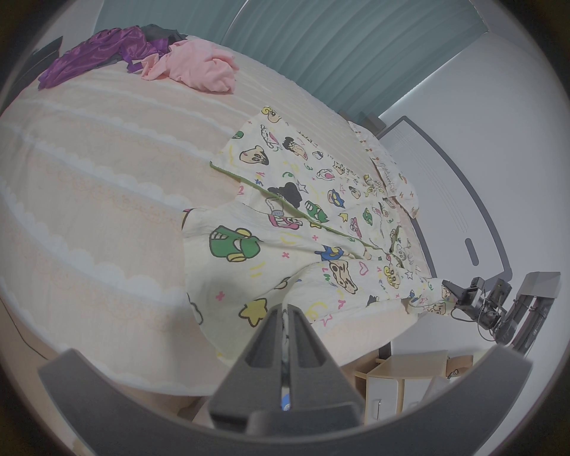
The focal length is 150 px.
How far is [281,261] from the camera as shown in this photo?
144 mm

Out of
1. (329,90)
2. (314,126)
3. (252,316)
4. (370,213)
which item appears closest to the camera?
(252,316)

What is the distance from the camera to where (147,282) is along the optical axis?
0.084 metres

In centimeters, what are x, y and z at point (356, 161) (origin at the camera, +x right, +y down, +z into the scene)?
(28.7, -26.5, 54.6)

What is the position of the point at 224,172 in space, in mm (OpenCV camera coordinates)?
(-69, -66, 168)

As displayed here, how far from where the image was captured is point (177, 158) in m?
0.139

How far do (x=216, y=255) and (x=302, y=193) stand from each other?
0.163 meters

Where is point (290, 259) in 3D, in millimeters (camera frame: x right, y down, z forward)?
(6, 30, 151)

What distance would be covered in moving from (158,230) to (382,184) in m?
0.842

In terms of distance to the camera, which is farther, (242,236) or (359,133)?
(359,133)

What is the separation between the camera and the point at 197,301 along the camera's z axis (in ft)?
0.313

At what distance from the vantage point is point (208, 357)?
0.282 feet

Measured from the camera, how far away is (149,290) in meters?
0.083

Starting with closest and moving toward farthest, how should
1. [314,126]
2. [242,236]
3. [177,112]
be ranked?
[242,236], [177,112], [314,126]

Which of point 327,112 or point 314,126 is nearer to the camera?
point 314,126

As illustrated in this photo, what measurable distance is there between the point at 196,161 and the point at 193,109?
127 mm

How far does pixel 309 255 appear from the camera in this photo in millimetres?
165

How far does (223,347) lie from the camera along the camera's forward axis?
89 mm

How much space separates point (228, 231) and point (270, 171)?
11.9 cm

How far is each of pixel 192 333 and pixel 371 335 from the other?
25.0 cm

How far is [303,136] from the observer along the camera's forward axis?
33.0cm

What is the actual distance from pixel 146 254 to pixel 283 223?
0.420ft

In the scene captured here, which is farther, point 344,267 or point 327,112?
point 327,112
